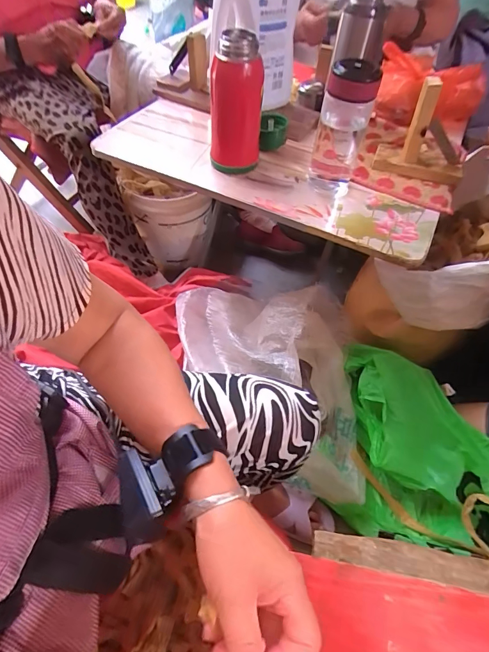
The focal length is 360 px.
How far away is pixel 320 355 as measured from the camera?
802 mm

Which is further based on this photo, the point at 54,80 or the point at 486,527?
the point at 54,80

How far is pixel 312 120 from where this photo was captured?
0.755 meters

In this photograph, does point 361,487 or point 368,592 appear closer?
point 368,592

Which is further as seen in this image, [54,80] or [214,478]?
[54,80]

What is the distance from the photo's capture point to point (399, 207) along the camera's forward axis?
1.933ft

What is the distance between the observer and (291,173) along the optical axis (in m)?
0.643

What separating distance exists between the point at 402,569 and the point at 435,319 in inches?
16.94

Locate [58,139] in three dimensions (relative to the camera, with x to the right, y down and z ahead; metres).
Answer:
(-0.421, -0.423, 0.822)

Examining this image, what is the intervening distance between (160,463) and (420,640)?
0.873ft

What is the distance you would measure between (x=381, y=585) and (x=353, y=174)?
23.18 inches

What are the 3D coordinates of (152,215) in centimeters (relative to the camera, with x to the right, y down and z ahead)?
(-26.0, -31.1, 102.3)

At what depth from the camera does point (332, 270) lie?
1.213 metres

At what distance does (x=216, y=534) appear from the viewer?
0.249 metres

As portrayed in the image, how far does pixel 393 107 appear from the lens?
0.766 meters

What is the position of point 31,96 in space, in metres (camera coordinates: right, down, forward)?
(-0.497, -0.535, 0.845)

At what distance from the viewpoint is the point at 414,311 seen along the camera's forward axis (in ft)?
2.154

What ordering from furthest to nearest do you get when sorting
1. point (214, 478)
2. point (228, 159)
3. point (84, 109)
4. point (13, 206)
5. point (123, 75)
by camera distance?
point (123, 75)
point (84, 109)
point (228, 159)
point (214, 478)
point (13, 206)

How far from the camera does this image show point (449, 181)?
61.5cm

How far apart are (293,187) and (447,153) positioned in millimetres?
325

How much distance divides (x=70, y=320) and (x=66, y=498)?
0.180 m

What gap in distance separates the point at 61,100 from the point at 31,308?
2.711 ft

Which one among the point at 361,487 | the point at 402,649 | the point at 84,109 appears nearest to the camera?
the point at 402,649
